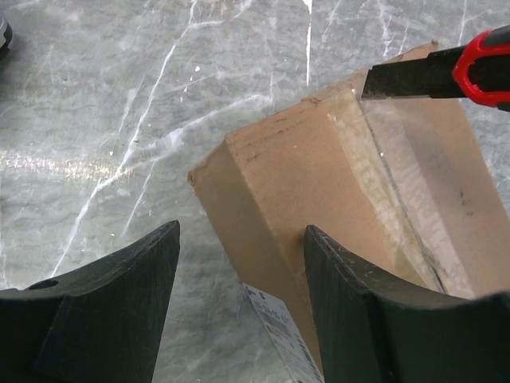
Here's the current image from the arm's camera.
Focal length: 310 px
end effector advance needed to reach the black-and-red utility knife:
1.2 in
